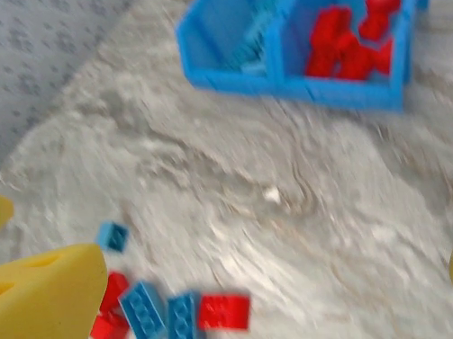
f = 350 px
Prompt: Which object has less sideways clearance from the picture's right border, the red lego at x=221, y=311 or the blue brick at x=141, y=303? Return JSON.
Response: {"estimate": "the red lego"}

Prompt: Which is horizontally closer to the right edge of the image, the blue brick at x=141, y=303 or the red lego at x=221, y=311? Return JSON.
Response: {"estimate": "the red lego"}

